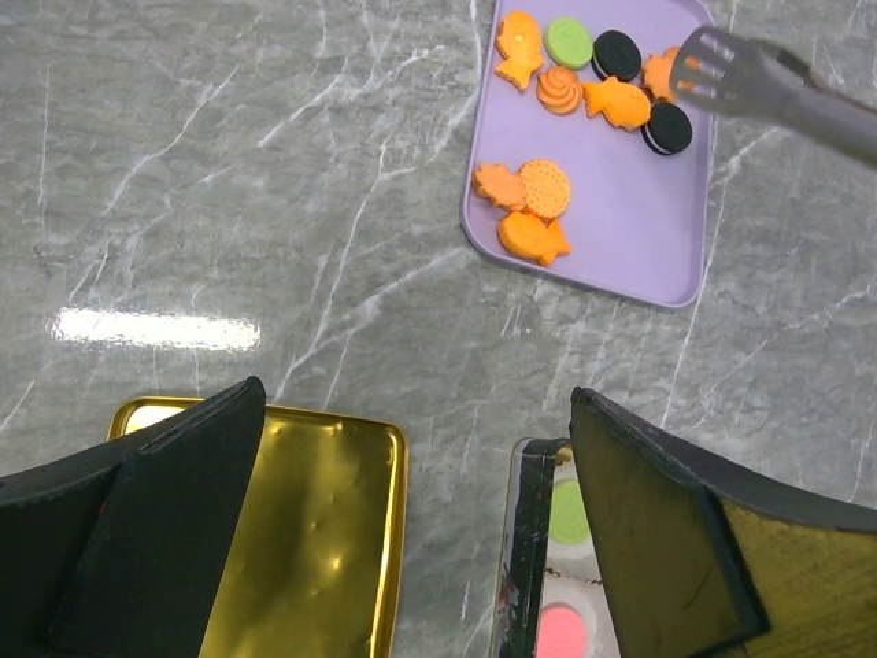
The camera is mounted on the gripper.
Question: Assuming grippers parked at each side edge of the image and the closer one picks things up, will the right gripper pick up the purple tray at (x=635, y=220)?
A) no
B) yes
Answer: B) yes

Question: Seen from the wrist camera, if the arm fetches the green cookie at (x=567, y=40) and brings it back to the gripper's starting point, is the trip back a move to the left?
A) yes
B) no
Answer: A) yes

